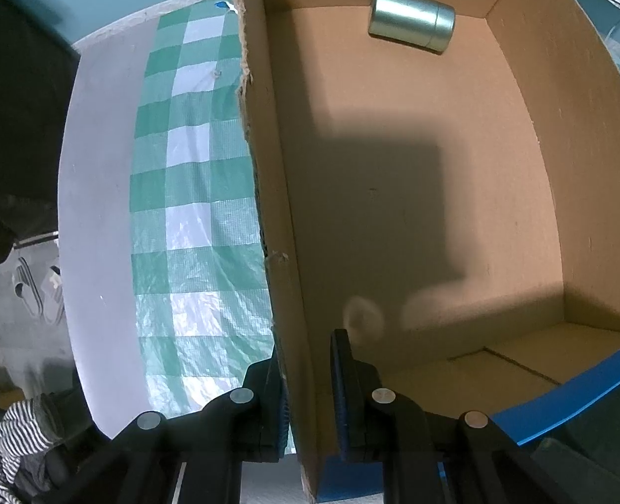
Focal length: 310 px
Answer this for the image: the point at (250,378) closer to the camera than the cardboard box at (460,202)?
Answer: Yes
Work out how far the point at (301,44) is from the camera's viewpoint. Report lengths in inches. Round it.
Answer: Looks like 8 inches.
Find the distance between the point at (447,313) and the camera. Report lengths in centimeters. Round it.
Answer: I'd say 19 centimeters.
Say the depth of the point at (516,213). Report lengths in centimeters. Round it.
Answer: About 19 centimeters from the camera.
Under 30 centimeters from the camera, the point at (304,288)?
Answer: Yes
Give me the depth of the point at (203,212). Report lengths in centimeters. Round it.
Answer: Somewhere near 19 centimeters.
